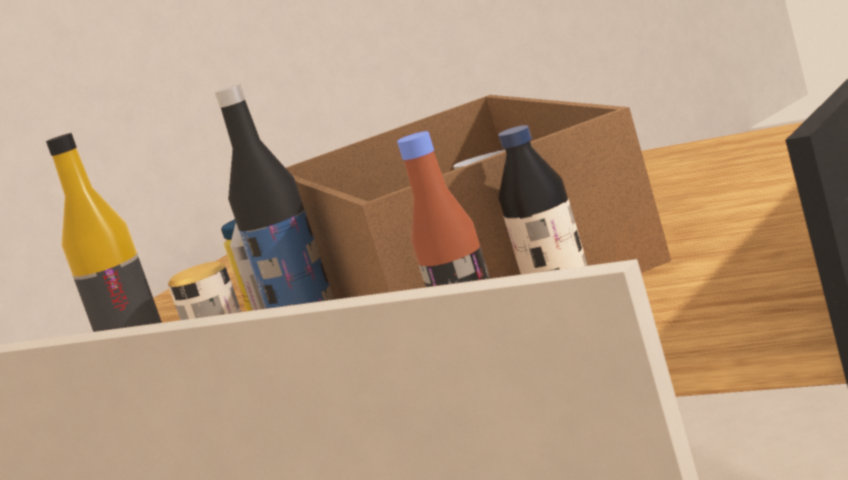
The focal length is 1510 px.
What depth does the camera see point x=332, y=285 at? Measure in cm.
174
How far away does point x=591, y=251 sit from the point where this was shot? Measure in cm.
156
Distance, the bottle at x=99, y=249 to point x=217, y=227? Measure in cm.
273
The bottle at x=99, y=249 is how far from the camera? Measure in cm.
166
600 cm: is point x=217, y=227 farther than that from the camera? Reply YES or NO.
NO
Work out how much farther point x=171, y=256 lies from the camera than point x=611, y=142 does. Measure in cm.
272
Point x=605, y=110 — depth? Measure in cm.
159
